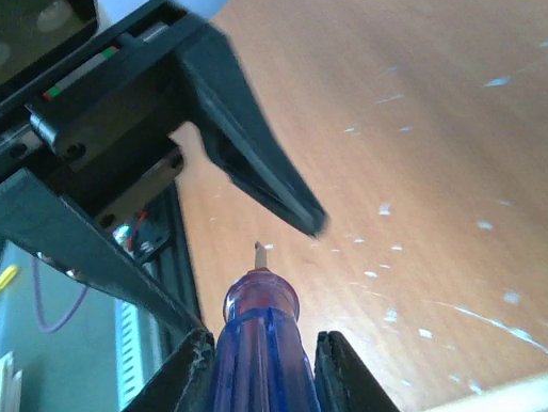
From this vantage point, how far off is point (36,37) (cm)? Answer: 10.1 cm
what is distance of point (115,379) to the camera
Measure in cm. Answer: 45.6 cm
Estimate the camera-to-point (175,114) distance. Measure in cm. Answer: 17.9 cm
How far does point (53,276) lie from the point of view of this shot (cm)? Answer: 65.6 cm
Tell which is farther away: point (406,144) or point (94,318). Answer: Point (94,318)
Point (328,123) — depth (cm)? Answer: 39.6 cm
